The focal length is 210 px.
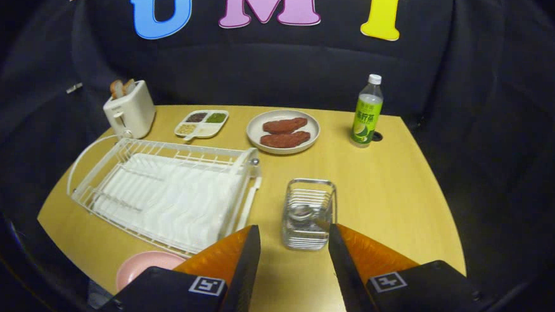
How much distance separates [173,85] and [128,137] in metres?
0.357

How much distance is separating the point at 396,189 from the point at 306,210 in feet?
0.753

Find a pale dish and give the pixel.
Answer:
(284,132)

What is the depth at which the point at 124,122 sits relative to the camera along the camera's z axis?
0.514 meters

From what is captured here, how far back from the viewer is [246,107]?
712 millimetres

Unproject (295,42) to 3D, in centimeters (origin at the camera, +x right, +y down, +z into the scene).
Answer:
(5.6, -45.9, 62.6)

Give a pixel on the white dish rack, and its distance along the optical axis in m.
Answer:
[168, 194], 0.398 m

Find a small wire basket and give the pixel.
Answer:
(308,214)

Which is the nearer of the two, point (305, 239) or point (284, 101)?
point (305, 239)

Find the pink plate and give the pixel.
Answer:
(143, 266)

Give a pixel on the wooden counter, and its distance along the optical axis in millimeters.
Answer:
(391, 194), 385 millimeters

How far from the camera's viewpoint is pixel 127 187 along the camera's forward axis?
1.348 feet

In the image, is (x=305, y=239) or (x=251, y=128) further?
(x=251, y=128)

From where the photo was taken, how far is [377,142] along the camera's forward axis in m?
0.527

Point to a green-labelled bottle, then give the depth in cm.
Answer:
(367, 112), 44.3 cm

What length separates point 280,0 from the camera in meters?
0.513

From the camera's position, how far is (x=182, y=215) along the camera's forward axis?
0.356 metres

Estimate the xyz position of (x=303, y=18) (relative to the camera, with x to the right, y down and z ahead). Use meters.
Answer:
(0.077, -0.538, 0.559)

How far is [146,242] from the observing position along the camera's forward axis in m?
0.306

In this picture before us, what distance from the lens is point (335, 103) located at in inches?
30.91

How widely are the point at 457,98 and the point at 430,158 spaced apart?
36.4 cm

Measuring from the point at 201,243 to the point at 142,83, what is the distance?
661 mm

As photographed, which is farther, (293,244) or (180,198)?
(180,198)
